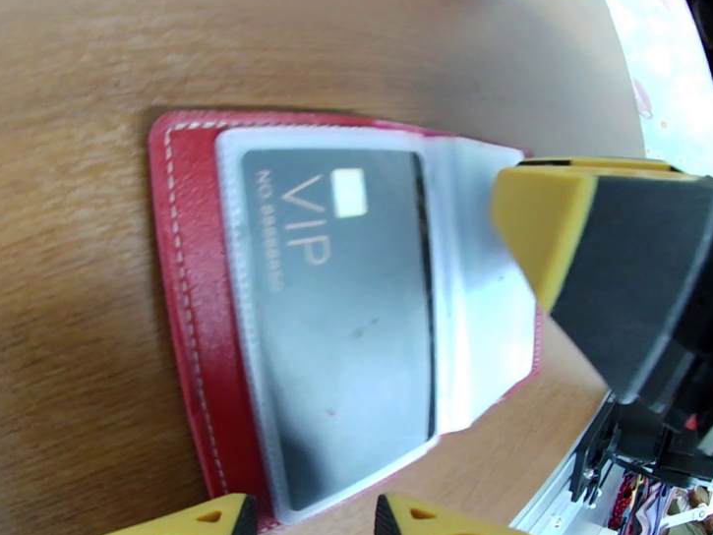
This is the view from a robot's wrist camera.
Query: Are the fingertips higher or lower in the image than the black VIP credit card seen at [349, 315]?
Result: lower
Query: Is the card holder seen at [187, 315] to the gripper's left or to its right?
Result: left
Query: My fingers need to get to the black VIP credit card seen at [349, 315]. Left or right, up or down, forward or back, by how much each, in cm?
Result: 0.4cm right / 3.4cm up / 3.2cm forward
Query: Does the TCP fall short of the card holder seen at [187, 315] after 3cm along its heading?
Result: nope
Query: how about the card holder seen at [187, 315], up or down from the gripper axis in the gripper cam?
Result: up
